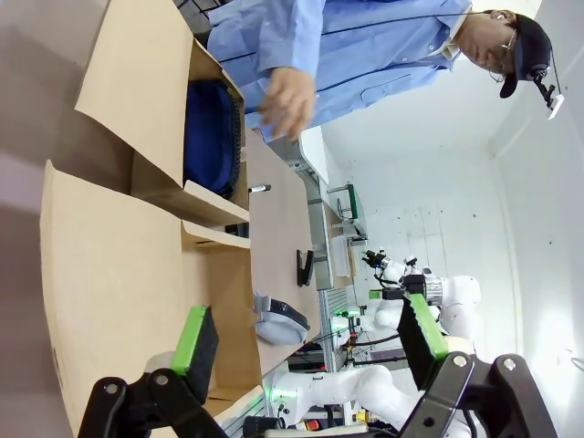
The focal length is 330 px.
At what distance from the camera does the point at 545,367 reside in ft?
7.58

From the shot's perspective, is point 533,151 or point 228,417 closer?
point 228,417

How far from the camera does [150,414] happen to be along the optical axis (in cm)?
8.6

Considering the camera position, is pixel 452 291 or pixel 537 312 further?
pixel 537 312

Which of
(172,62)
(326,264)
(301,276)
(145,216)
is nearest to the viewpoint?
(145,216)

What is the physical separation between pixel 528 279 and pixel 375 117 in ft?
7.55

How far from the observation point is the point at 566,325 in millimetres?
2109

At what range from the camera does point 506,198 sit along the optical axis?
3.15 metres

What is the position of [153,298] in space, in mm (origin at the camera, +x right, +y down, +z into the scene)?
(-120, 65, 266)

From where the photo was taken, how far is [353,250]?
9.674 ft

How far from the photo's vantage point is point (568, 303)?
6.944 feet

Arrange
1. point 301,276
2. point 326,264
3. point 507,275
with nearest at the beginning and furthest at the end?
point 301,276, point 326,264, point 507,275

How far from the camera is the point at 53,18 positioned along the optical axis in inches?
10.09

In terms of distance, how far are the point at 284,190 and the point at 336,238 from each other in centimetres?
129.1

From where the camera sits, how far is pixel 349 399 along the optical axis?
93.6 centimetres

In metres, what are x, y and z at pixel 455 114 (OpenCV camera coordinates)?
(1.633, -1.089, 2.899)

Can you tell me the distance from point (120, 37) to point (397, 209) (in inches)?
137.72

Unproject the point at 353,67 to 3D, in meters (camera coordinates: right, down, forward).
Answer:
(0.137, -0.345, 0.670)

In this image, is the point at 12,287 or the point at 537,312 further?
the point at 537,312

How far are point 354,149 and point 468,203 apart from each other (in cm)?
140.9

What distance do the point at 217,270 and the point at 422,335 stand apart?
44.7 centimetres

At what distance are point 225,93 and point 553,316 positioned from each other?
3.30 m

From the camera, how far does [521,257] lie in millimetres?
2909
